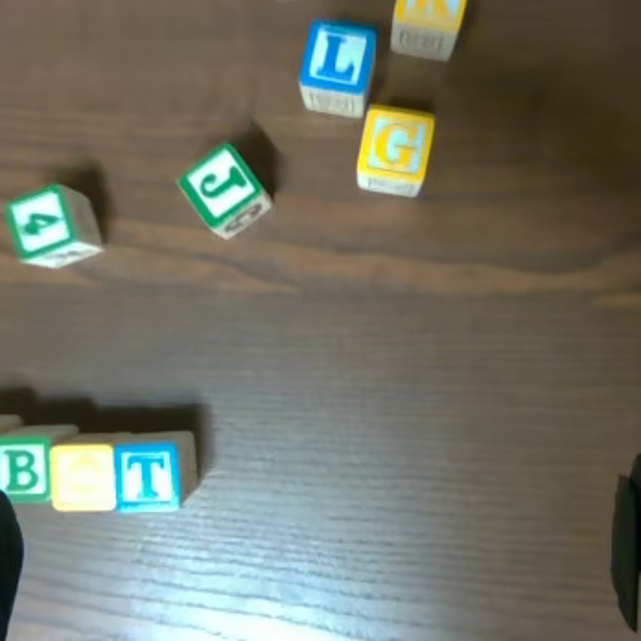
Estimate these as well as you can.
If the photo were rotated 180 degrees, which side of the yellow block seen at (x=400, y=128) would the green-edged wooden cube seen at (x=223, y=190) be on, right or left?
=> right
Keeping the green-edged wooden cube seen at (x=223, y=190) visible while masking the yellow block seen at (x=400, y=128), from which side of the image should a card slide in: left or right?
=> right
